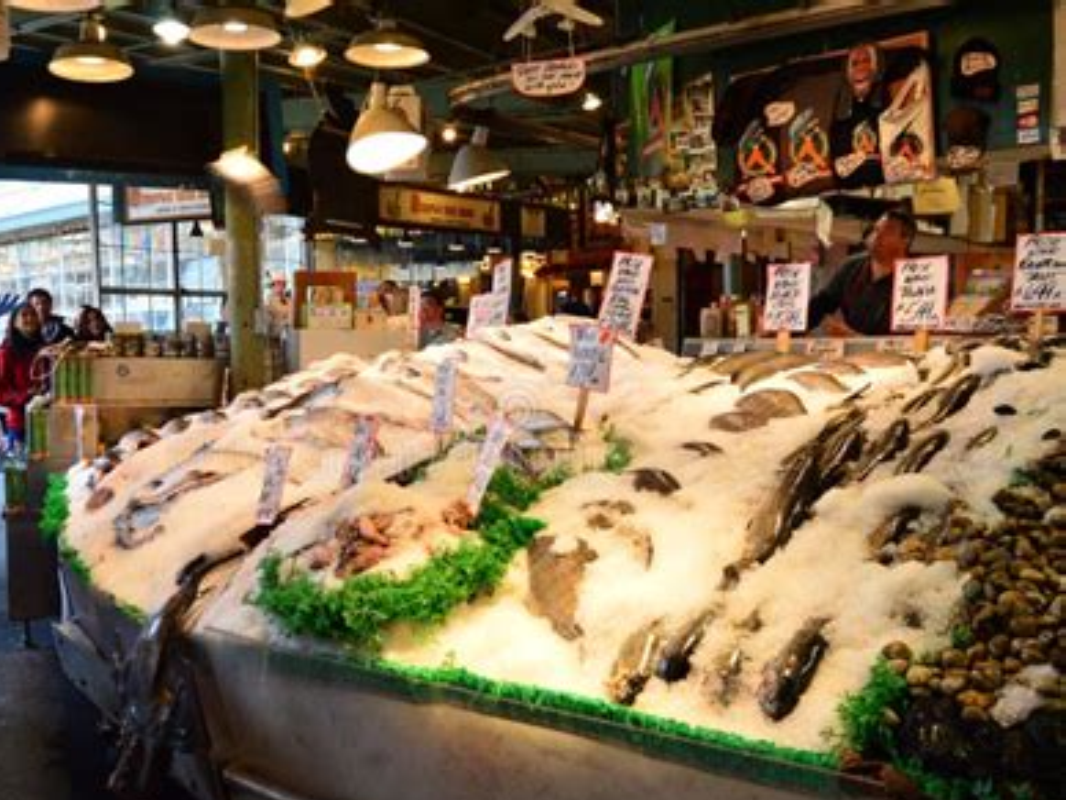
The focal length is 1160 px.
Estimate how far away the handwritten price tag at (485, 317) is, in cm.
497.3
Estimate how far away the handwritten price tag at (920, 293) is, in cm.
379.1
